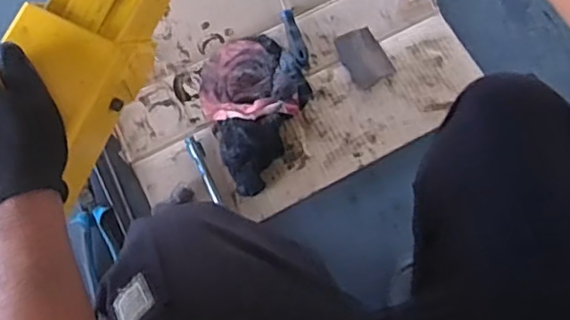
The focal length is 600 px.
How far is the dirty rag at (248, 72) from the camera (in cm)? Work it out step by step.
Endpoints: (199, 90), (310, 90)
True size ≈ 17.6 cm
Size in pixels = 310 - 199 = 111 px
Distance = focal length * true size / size in pixels = 600 * 17.6 / 111 = 95.1 cm
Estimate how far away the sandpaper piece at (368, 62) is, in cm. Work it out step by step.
Endpoints: (347, 32), (378, 82)
True size ≈ 9.9 cm
Size in pixels = sqrt((378 - 347)^2 + (82 - 32)^2) = 59 px
Distance = focal length * true size / size in pixels = 600 * 9.9 / 59 = 100.7 cm
